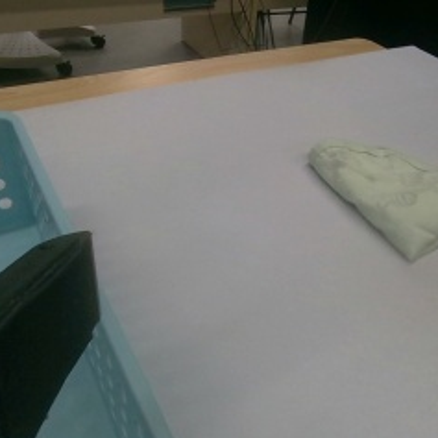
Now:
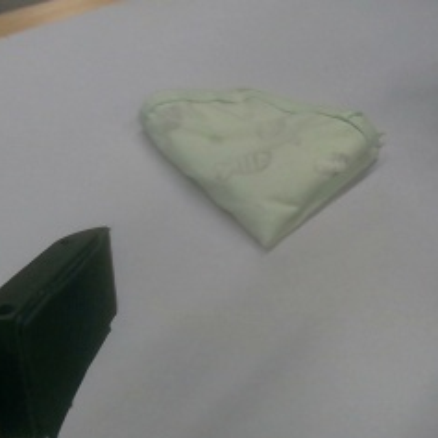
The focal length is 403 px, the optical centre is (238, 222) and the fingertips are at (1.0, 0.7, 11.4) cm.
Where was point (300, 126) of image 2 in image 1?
[436, 180]
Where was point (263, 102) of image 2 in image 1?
[400, 159]
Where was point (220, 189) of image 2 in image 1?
[378, 214]
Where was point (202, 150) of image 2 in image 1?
[362, 185]
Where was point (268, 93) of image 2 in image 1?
[404, 154]
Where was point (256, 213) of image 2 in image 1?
[406, 234]
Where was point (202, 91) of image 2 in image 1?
[357, 144]
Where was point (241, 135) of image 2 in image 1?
[389, 179]
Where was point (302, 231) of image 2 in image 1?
[435, 254]
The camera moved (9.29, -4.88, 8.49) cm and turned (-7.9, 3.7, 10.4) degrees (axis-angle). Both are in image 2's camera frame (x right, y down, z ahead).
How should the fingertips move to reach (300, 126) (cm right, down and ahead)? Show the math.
Match in image 1: (436, 180)
Lens distortion: small
With the camera's turn undone = (436, 180) rotated by (7.9, -3.7, -10.4) degrees = (394, 92)
Shift in x = 394 - 300 = 94 px
Pixels from centre = 394 - 238 = 156 px
Depth = (focal length * move right - pixels from centre * move ahead) / shift = (403 * 9.29 - 156 * 8.49) / 94 = (3743.87 - 1324.44) / 94 = 2419.43 / 94 = 25.7 cm
Right of the camera = (x - centre x) * depth / focal length = (300 - 238) * 25.7 / 403 = 4.0 cm
Down from the camera = (y - centre y) * depth / focal length = (126 - 222) * 25.7 / 403 = -6.1 cm
Offset = (right, down, depth) - fingertips = (4.0, -6.1, 25.7) - (1.0, 0.7, 11.4) = (3.0, -6.8, 14.3) cm
Between the fingers? no
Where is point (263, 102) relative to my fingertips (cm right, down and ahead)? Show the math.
Match in image 1: (400, 159)
Lens distortion: small
With the camera's turn undone = (400, 159) rotated by (7.9, -3.7, -10.4) degrees = (357, 76)
Shift in x = 357 - 263 = 94 px
Pixels from centre = 357 - 238 = 119 px
Depth = (focal length * move right - pixels from centre * move ahead) / shift = (403 * 9.29 - 119 * 8.49) / 94 = (3743.87 - 1010.31) / 94 = 2733.56 / 94 = 29.1 cm
Right of the camera = (x - centre x) * depth / focal length = (263 - 238) * 29.1 / 403 = 1.8 cm
Down from the camera = (y - centre y) * depth / focal length = (102 - 222) * 29.1 / 403 = -8.7 cm
Offset = (right, down, depth) - fingertips = (1.8, -8.7, 29.1) - (1.0, 0.7, 11.4) = (0.8, -9.4, 17.7) cm
Between the fingers? no
